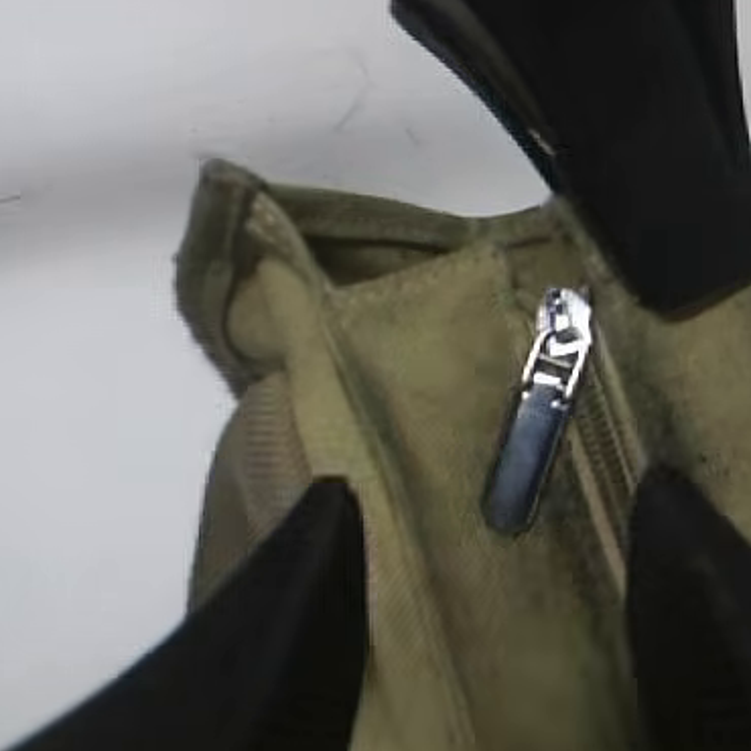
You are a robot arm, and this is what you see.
Tell me which way, left or right, the TCP should go for the bag at (370,329). Use a full sentence.
Answer: To grasp the bag at (370,329), the jaws have to slide left.
How much more forward travel do the fingers need to be level with the bag at (370,329)? No need to be exact. Use a full sentence.
Answer: The axial distance from the jaws to the bag at (370,329) is 82 mm.
